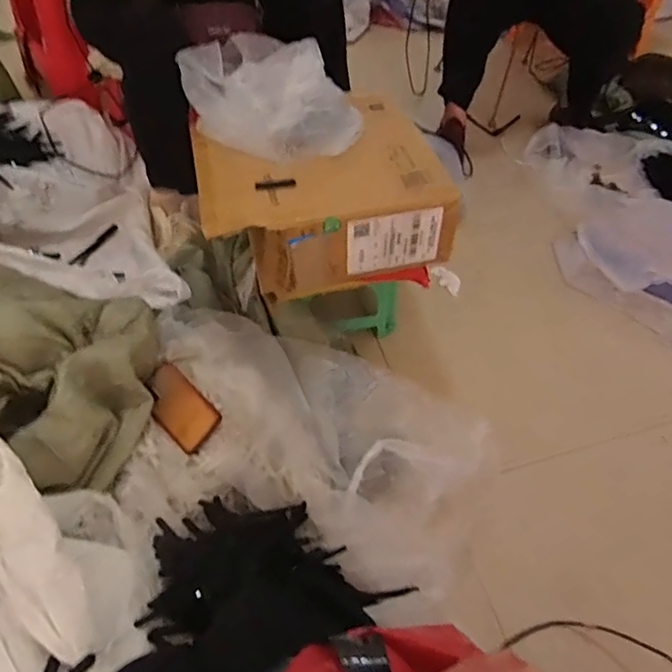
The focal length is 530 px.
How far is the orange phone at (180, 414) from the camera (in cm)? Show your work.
Opposite edges: (151, 379), (208, 439)
Actual size across the view ≈ 13.0 cm
Apparent size = √((208 − 151)² + (439 − 379)²) = 83 px
Depth = focal length × actual size / apparent size = 530 × 13.0 / 83 = 83.0 cm
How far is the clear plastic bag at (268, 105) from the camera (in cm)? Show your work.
Opposite edges: (190, 106), (356, 107)
Actual size across the view ≈ 27.6 cm
Apparent size = √((356 − 190)² + (107 − 106)²) = 166 px
Depth = focal length × actual size / apparent size = 530 × 27.6 / 166 = 88.1 cm
